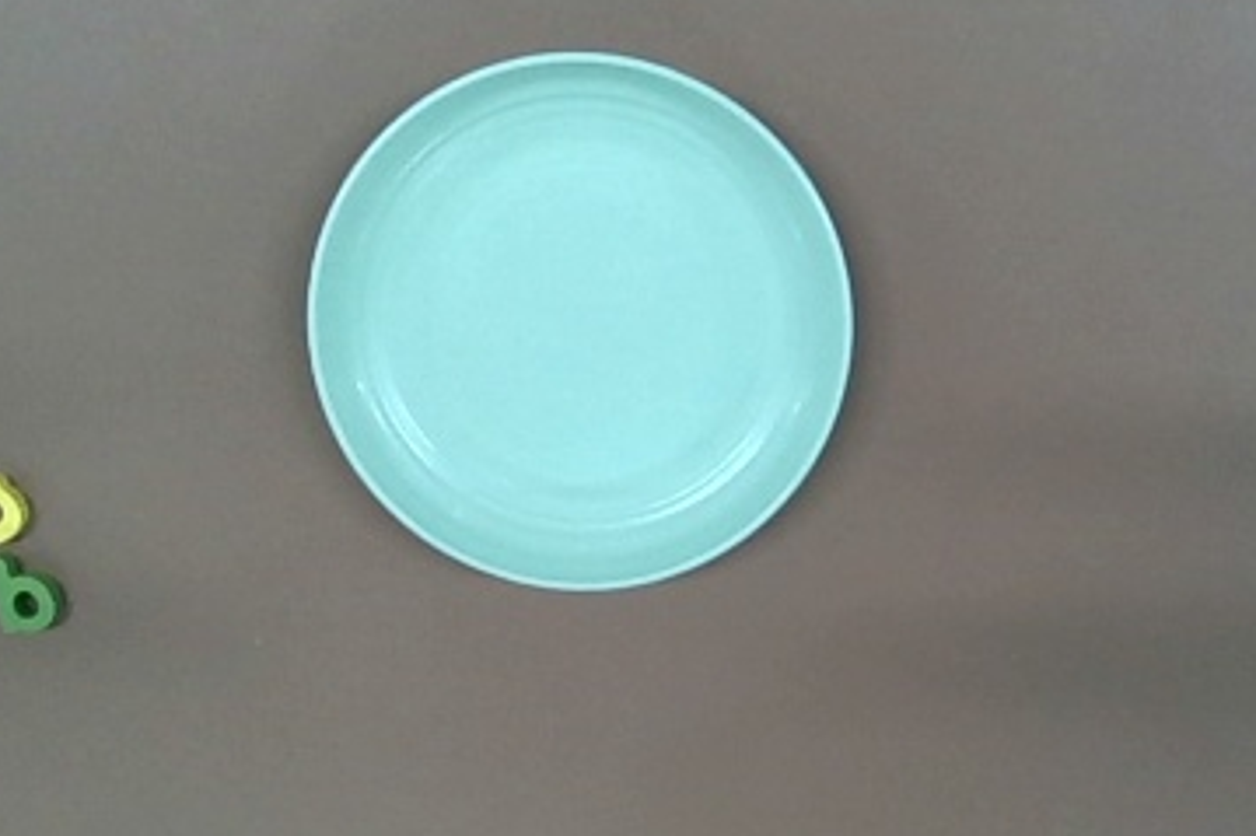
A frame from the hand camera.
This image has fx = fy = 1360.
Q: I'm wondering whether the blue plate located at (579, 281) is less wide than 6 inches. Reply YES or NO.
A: NO
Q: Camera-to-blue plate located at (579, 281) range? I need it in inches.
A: 20.0
